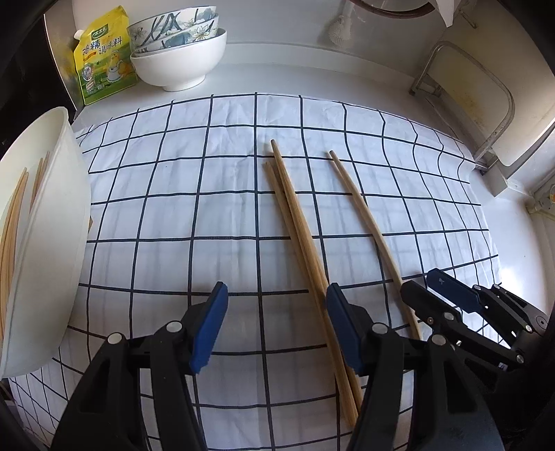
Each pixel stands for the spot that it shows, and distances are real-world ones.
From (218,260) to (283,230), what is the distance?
51 mm

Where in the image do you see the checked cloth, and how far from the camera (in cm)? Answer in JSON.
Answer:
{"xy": [172, 209], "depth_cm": 15.2}

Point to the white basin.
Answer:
(65, 209)

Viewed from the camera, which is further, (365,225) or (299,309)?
(365,225)

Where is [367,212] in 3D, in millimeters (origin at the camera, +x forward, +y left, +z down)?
(168, -76, -17)

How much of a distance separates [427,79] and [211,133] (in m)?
0.46

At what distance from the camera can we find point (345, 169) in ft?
0.61

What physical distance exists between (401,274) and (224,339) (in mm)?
143

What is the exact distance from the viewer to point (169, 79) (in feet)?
0.63

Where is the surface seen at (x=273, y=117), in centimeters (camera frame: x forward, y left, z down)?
(19.4, 0.4, -11.7)

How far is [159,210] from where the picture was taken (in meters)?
0.15

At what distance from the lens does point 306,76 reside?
27.3 centimetres

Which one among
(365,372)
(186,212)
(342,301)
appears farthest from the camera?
(186,212)

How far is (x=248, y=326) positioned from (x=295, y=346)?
0.03 m

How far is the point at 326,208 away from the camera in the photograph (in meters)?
0.17

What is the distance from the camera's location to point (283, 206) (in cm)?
16.0

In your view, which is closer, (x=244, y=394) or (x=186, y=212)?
(x=244, y=394)

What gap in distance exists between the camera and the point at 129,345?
6.3cm

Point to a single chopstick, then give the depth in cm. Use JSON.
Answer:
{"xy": [364, 215], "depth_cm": 16.8}

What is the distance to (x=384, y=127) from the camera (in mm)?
198
